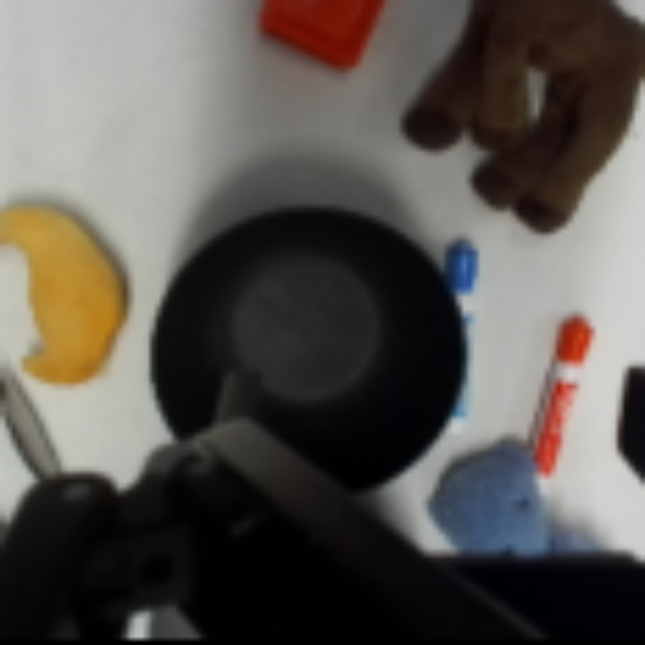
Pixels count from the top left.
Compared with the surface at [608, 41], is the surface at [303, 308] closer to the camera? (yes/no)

no

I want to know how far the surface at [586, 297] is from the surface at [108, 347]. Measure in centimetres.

30.8

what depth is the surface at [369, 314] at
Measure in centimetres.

43.3

